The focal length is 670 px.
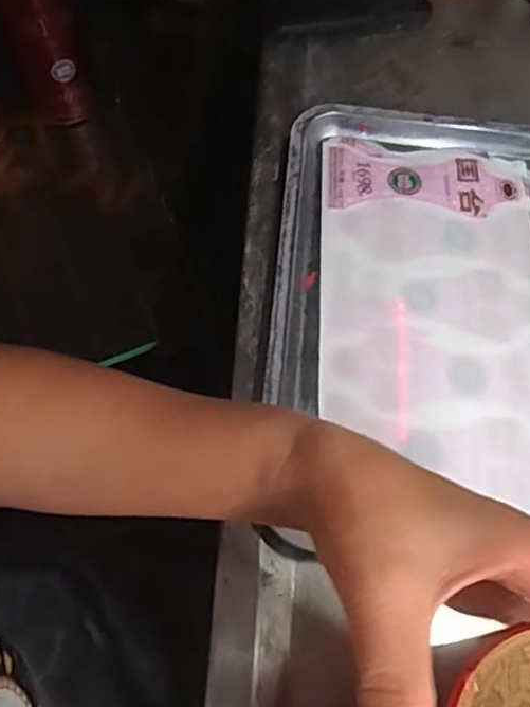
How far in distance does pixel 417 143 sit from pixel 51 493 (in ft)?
1.253

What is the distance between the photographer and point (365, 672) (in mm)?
203

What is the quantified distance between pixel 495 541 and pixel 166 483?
0.445 feet

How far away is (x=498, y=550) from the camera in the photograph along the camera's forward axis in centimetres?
22.3

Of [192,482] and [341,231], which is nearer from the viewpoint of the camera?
[192,482]

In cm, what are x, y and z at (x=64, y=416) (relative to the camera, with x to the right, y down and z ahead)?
(-9.0, 2.8, 30.7)

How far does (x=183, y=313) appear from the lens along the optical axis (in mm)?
592

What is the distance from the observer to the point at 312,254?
18.81 inches

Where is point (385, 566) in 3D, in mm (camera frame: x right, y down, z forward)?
(38, 67, 217)

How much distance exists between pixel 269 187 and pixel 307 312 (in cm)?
11.1

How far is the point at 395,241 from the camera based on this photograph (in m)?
0.485

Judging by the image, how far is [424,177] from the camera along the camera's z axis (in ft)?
1.679

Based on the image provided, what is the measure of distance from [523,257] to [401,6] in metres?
0.283

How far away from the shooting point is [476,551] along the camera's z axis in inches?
8.82

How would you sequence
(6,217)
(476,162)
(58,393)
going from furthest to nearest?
(6,217), (476,162), (58,393)

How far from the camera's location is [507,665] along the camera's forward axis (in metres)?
0.210

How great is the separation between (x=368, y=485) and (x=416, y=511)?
1.8 cm

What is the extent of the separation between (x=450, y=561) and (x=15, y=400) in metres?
0.203

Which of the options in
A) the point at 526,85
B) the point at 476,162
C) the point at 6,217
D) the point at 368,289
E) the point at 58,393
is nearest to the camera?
the point at 58,393

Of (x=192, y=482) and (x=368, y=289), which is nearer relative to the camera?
(x=192, y=482)

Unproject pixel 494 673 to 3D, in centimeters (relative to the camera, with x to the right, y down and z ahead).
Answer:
(6.9, 9.5, 20.9)

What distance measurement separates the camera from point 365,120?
523mm
